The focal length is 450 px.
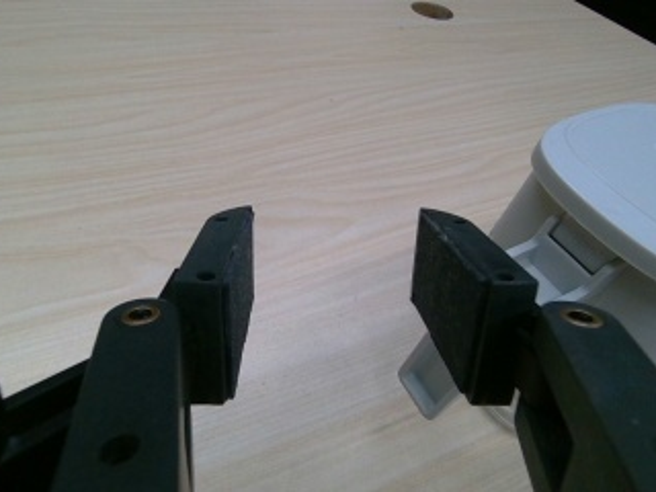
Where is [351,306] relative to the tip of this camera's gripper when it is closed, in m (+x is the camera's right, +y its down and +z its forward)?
(0.008, 0.023, 0.112)

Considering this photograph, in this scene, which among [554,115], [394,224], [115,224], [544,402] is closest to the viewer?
[544,402]

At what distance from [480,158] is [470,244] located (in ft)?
0.854

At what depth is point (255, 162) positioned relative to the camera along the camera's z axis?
0.940 ft

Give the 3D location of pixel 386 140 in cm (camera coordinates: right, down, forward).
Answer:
(4.2, -7.7, 32.7)

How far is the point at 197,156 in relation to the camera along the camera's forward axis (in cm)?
28.1

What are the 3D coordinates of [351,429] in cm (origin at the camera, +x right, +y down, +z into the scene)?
(1.0, 7.7, 18.6)

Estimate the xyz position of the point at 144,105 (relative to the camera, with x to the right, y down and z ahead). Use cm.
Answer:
(-13.0, -9.9, 30.7)

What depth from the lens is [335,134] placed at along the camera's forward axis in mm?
322

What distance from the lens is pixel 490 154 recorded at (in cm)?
33.8

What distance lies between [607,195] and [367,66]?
0.316 metres

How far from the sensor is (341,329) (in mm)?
217

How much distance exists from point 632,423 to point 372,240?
0.672 ft

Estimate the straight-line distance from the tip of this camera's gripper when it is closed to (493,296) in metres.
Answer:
0.041

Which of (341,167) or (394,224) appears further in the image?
(341,167)

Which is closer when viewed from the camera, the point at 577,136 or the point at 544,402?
the point at 544,402

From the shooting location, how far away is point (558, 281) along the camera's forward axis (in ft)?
0.442

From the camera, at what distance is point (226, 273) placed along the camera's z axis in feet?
0.266

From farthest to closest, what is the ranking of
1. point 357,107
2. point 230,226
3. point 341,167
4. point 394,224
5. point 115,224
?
point 357,107, point 341,167, point 394,224, point 115,224, point 230,226

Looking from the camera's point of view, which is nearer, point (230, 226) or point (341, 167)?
point (230, 226)

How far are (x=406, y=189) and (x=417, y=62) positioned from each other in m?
0.188

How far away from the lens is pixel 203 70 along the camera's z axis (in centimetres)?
35.1

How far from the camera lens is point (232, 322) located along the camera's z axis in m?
0.082

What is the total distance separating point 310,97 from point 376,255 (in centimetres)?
16.2

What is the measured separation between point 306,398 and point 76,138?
8.55 inches

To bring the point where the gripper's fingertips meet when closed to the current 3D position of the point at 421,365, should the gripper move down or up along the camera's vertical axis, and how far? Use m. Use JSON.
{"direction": "down", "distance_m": 0.038}

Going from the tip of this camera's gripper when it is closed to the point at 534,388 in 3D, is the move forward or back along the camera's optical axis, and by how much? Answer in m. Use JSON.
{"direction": "back", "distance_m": 0.036}
